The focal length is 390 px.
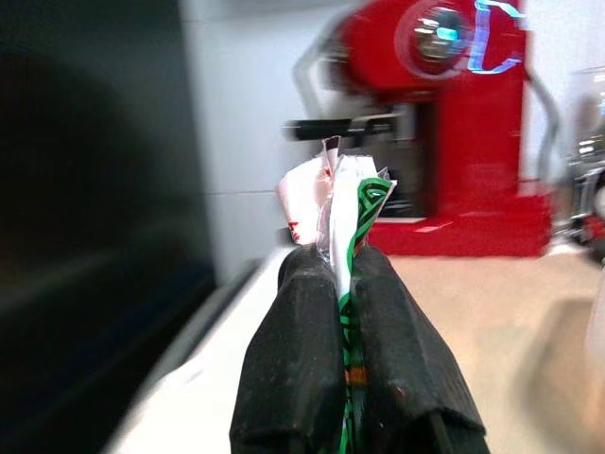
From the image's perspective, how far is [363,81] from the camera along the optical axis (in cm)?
42.9

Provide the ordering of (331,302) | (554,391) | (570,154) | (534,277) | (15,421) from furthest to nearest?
1. (570,154)
2. (534,277)
3. (15,421)
4. (554,391)
5. (331,302)

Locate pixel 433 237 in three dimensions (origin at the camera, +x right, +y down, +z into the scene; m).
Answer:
(0.150, 0.013, 0.449)

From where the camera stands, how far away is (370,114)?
0.478 m

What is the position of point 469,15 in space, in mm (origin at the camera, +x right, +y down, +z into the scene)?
(168, -216, 390)

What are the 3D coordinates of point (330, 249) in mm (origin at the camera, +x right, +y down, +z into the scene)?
(6, 5, 86)

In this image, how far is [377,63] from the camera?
419 millimetres

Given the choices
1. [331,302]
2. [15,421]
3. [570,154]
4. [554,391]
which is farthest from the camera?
[570,154]

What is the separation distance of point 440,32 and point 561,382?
33.9 cm

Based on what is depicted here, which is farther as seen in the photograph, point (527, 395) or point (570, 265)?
point (570, 265)

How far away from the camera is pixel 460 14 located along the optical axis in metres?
0.391

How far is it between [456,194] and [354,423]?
1.362ft

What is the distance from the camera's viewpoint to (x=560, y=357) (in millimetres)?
227

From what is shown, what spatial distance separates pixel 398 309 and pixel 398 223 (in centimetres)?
40.8

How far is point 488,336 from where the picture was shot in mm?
271

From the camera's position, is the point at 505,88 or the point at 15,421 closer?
the point at 15,421

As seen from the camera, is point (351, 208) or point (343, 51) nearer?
point (351, 208)

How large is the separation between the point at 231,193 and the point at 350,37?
0.377 m

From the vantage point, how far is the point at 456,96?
416mm

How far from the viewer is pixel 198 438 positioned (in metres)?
0.195

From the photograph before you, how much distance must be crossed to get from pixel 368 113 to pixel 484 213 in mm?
182

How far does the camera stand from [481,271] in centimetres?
40.4

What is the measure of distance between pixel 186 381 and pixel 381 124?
37.2 cm
